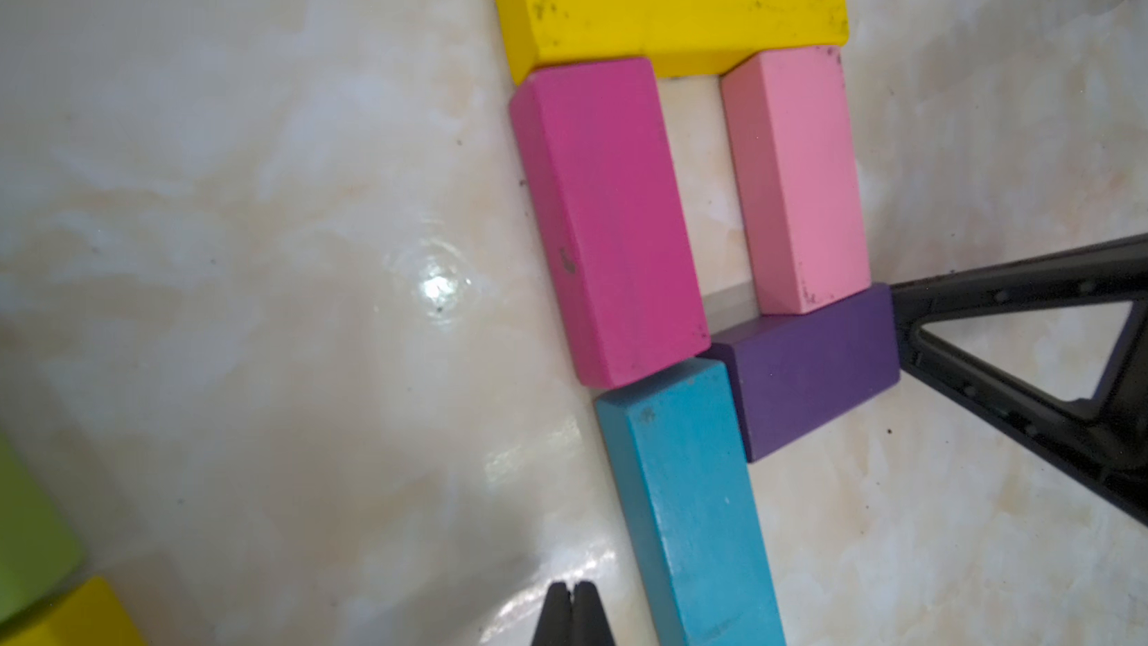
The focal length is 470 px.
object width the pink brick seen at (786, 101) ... 3 cm
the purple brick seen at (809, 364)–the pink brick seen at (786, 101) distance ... 6 cm
